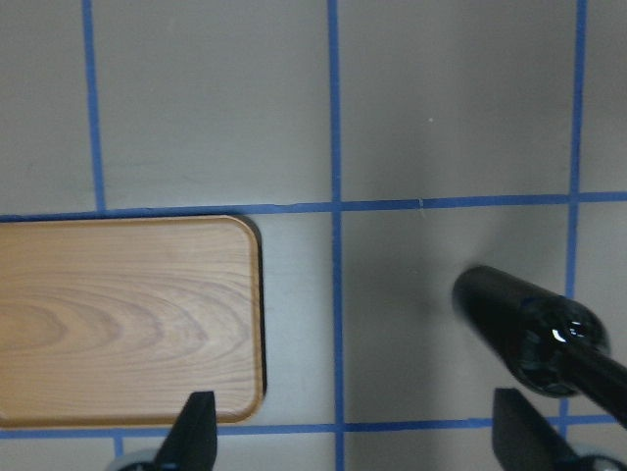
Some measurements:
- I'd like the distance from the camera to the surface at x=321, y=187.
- 46.7 centimeters
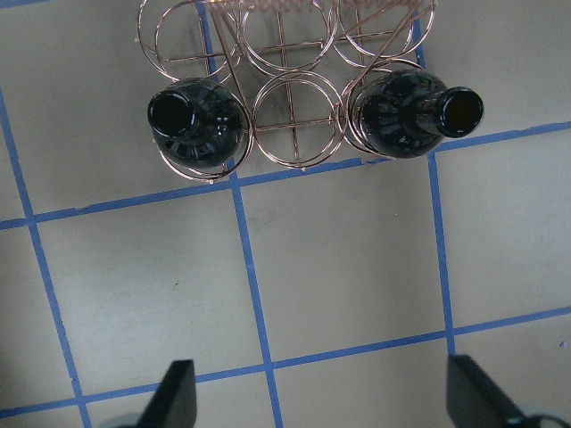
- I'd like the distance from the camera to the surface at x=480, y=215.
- 50.9 centimeters
